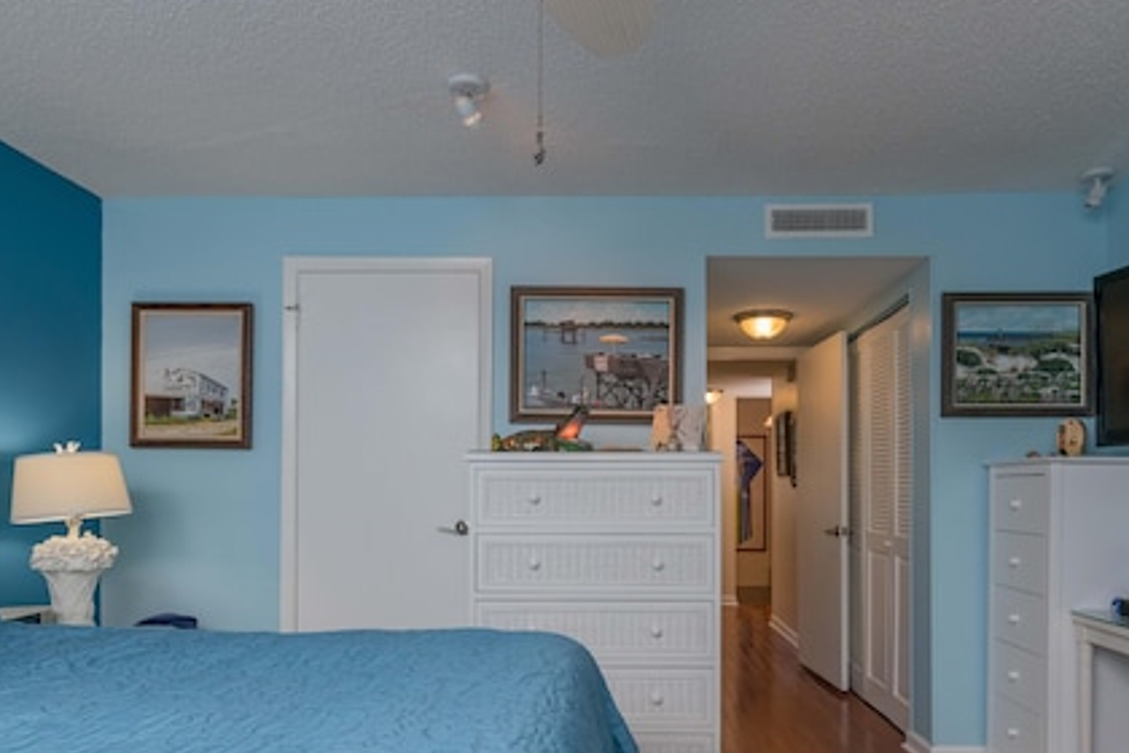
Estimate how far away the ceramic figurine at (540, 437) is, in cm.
306.1
